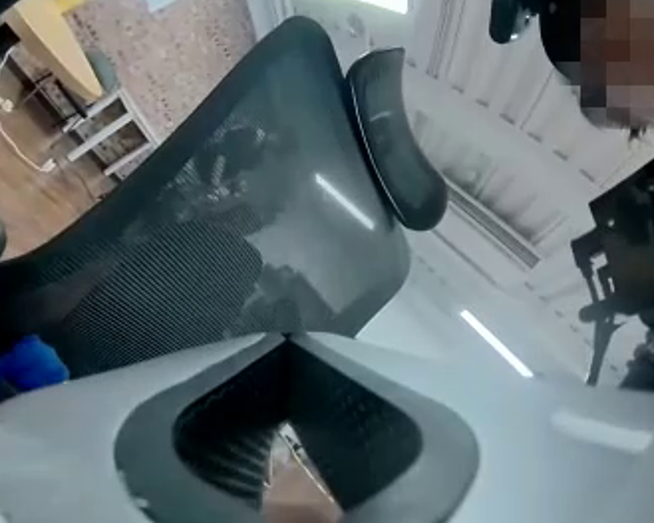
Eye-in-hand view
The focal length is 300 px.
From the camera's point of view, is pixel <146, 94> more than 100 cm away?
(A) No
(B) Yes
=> B
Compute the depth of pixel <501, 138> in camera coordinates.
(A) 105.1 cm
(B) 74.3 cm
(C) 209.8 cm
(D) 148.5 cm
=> C
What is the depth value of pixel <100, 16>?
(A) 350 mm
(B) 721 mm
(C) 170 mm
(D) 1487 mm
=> D
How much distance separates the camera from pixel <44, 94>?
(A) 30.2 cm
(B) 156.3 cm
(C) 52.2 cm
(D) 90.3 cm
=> B
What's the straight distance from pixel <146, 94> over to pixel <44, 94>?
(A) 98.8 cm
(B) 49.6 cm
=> A
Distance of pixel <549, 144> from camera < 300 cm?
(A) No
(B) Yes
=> B
